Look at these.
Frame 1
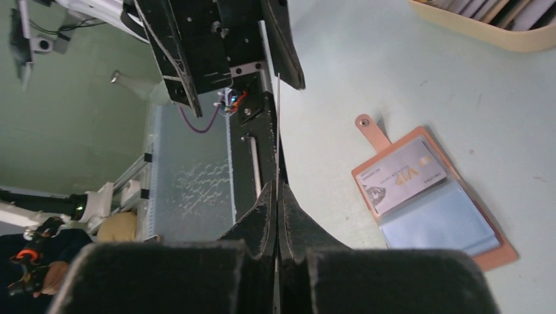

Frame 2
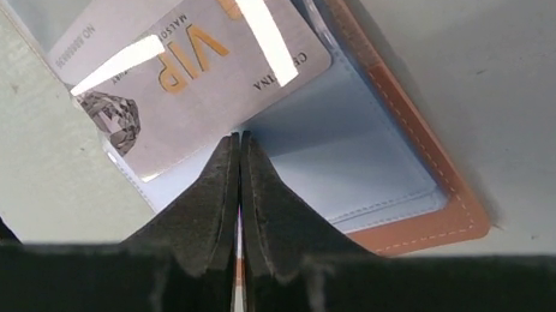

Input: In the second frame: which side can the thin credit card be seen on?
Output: left
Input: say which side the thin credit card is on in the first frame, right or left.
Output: right
